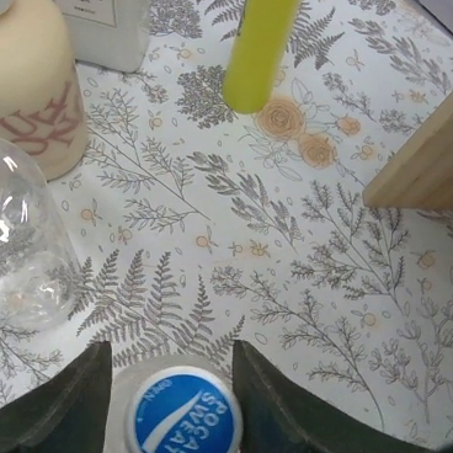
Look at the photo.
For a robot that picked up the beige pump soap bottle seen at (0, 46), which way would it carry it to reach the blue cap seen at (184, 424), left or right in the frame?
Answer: Right.
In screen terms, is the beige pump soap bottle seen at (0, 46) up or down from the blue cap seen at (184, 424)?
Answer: Up.
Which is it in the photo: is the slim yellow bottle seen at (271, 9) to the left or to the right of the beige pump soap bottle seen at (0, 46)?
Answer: Right.
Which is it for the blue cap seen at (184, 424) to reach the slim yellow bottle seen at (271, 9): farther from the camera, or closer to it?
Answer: Farther.
